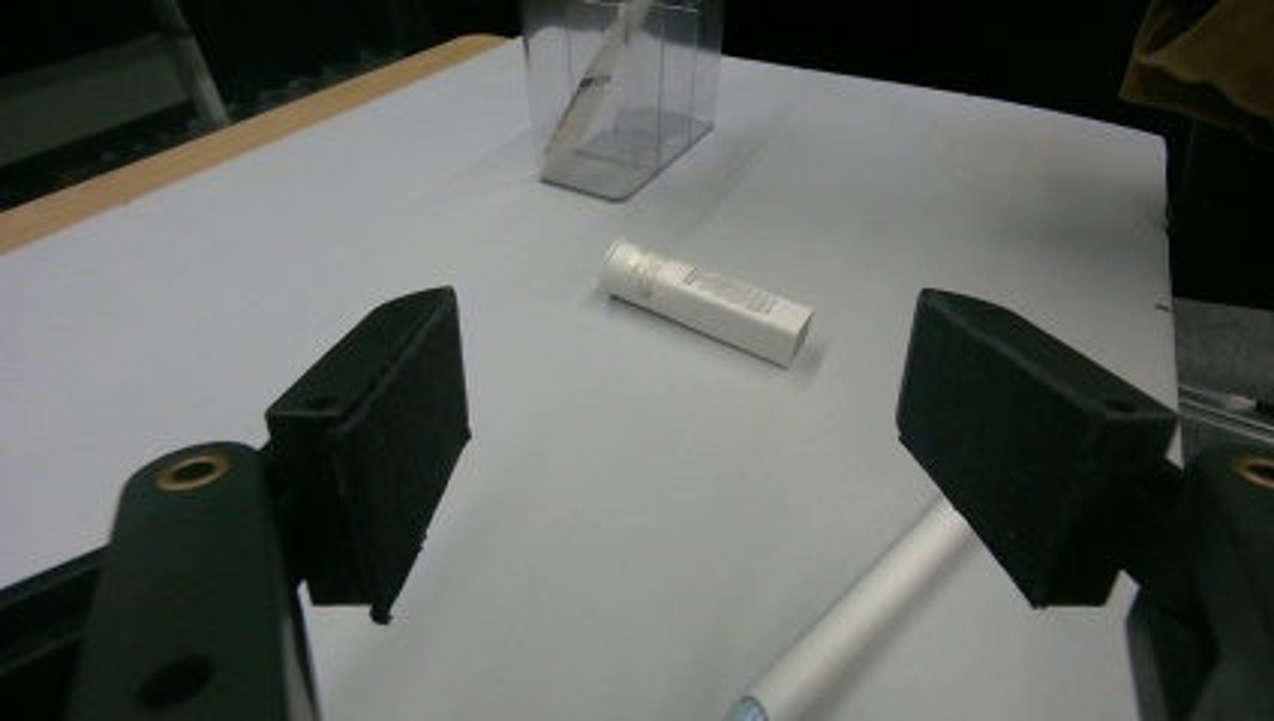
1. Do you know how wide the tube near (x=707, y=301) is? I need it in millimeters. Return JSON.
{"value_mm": 25}
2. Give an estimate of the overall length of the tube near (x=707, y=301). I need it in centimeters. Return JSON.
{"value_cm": 9.1}
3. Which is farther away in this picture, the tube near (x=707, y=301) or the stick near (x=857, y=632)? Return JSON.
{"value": "tube"}
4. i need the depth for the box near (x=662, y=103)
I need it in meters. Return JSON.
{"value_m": 0.362}
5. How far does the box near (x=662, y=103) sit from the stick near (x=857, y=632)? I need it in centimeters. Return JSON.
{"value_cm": 28.9}
